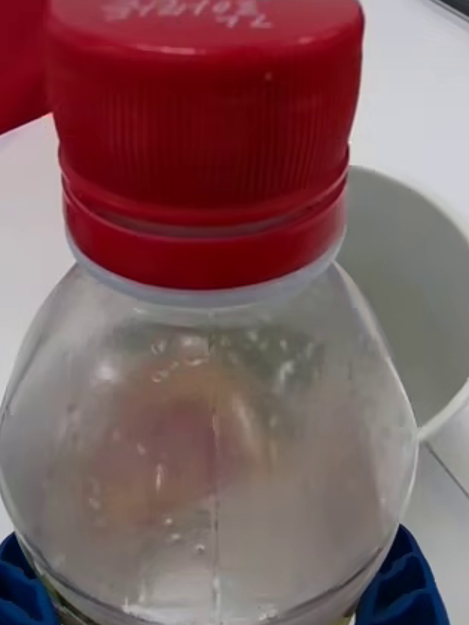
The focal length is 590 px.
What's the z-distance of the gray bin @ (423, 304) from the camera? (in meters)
About 0.385 m from the camera.

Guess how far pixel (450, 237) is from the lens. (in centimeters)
Close to 34.2 cm.

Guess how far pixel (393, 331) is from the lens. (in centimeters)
Roughly 43.0 cm.

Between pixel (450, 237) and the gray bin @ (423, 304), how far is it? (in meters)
Roughly 0.057 m.

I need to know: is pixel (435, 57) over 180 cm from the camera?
no

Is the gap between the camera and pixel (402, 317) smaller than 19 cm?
no

